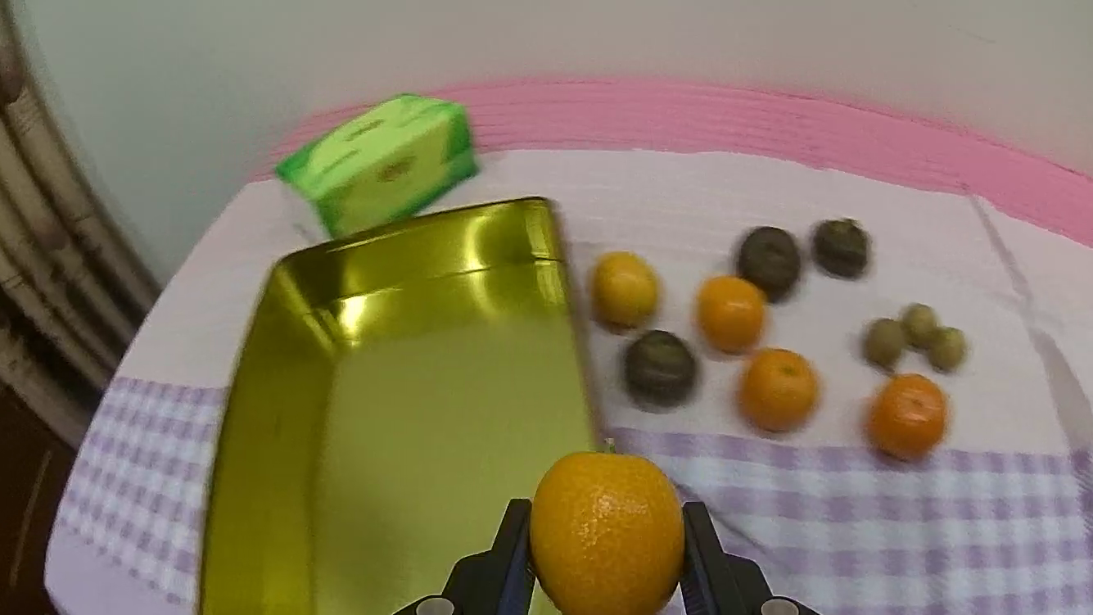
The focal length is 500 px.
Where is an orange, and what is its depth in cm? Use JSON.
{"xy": [607, 540], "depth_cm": 9.7}
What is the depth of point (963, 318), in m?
0.26
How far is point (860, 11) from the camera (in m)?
0.34
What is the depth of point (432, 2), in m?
0.38
